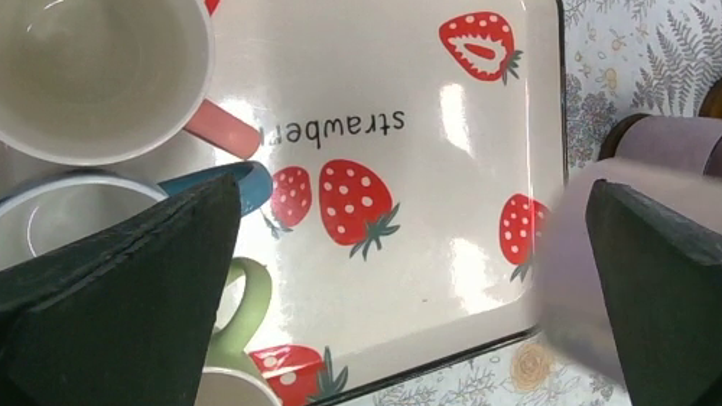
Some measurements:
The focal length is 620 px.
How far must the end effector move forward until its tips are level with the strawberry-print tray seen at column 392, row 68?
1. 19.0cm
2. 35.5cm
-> 1. 19.0cm
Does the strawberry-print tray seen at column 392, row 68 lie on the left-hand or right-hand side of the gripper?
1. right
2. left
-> 2. left
